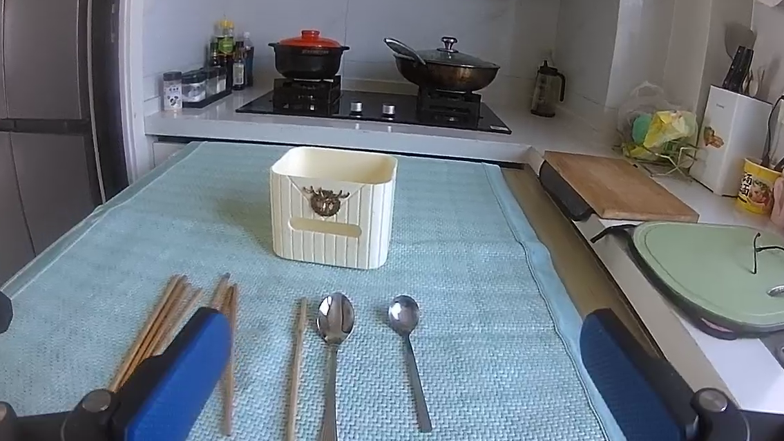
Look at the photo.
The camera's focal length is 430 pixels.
1. If you stood in front of the camera looking at it, would the wooden board @ (615, 187) be on your left?
yes
2. Which half of the photo would you search to find the part of the wooden board @ (615, 187), right or left?
right
3. Does a rightward nudge carry the fridge @ (48, 128) away from the centre or toward the centre of the image?
toward the centre
